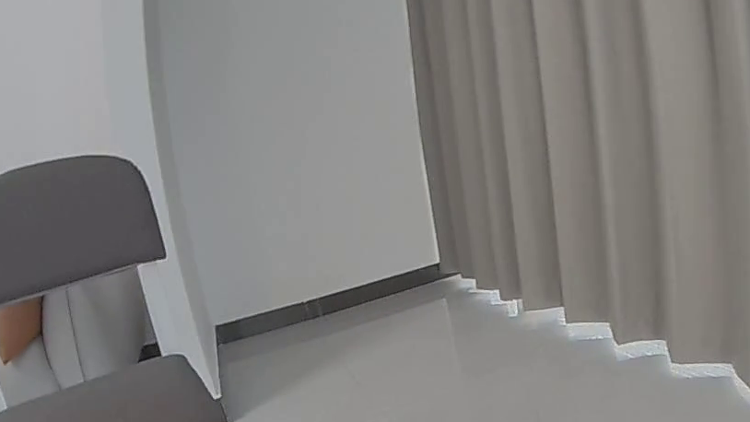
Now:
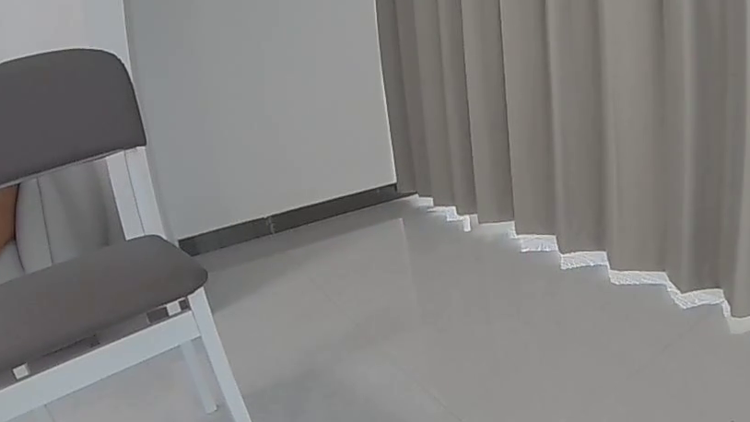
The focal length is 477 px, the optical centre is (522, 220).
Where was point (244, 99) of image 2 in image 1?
[282, 183]
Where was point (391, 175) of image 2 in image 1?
[433, 255]
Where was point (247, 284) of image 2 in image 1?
[286, 375]
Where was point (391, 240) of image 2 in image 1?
[434, 327]
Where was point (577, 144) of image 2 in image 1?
[629, 228]
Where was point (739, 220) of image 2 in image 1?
out of view
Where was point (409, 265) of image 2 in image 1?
[454, 358]
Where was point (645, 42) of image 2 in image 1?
[699, 119]
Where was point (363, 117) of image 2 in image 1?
[403, 197]
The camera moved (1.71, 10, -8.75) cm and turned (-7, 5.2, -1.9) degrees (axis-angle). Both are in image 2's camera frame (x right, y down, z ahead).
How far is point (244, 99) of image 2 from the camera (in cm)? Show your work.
In image 1: (282, 183)
Lens distortion: too large to triangulate
Estimated depth ≈ 190.6 cm
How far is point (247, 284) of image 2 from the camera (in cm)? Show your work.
In image 1: (286, 375)
Lens distortion: too large to triangulate
Estimated depth ≈ 158.0 cm
